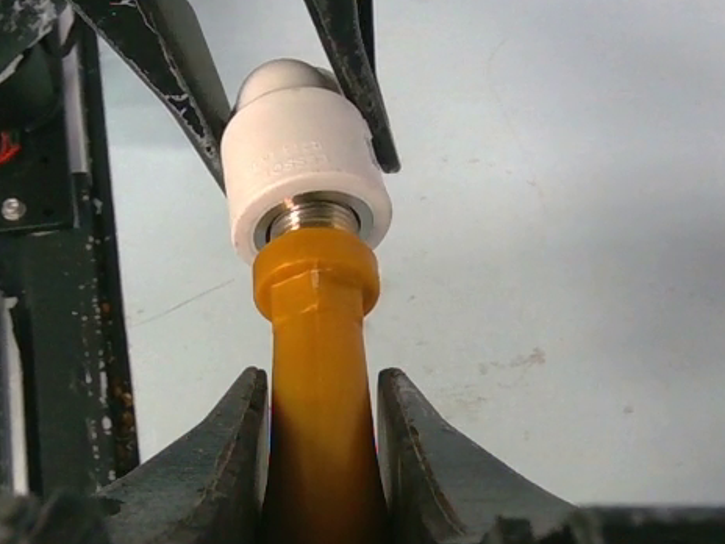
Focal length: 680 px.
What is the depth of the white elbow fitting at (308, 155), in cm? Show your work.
True span ≈ 3.4 cm
Endpoints: (224, 166), (371, 147)
Span in the image = √((371 - 224)² + (166 - 147)²) = 148 px
Distance from the camera = focal length · true span / span in the image = 680 · 3.4 / 148 = 15.6 cm
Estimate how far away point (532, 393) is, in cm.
44.9
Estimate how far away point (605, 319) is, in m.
0.477
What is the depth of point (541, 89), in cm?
54.6
